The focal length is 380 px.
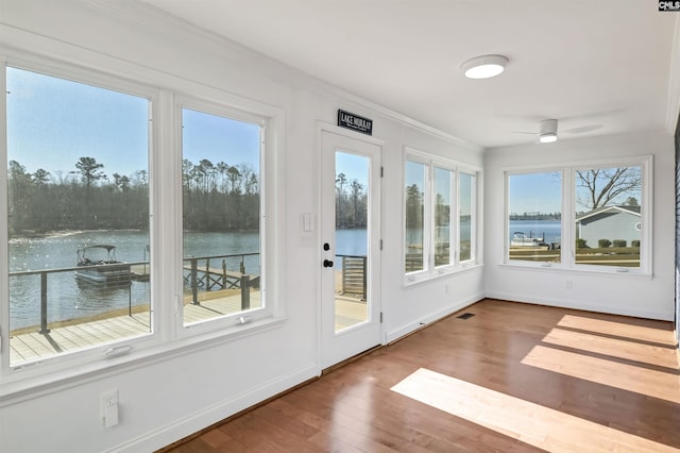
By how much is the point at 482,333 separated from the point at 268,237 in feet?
9.81

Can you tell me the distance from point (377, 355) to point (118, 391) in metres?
2.34

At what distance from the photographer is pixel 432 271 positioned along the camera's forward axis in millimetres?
4918

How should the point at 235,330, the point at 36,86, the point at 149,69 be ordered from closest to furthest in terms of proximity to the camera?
the point at 36,86, the point at 149,69, the point at 235,330

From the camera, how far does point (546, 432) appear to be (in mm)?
2391

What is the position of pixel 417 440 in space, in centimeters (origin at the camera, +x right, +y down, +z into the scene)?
(47, 130, 229)

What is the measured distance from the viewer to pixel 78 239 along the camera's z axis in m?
1.94

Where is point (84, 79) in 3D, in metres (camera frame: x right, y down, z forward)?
(-1.30, -0.75, 1.92)

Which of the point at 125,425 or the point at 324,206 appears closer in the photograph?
the point at 125,425

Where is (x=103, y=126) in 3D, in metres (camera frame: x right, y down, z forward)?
(-1.25, -0.53, 2.00)

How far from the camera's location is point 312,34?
236 centimetres

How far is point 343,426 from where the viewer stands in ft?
8.04

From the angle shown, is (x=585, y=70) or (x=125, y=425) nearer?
(x=125, y=425)

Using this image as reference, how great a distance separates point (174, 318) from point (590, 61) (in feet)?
10.9

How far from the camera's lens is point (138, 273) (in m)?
2.15

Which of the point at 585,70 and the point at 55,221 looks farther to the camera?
the point at 585,70

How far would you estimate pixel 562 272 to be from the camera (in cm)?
569

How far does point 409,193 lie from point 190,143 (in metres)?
2.75

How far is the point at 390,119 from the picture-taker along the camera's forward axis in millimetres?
4020

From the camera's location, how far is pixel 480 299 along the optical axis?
6.23m

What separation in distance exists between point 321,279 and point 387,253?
40.7 inches

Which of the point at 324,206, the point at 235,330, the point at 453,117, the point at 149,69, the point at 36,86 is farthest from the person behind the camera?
the point at 453,117

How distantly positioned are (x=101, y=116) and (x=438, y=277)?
413cm
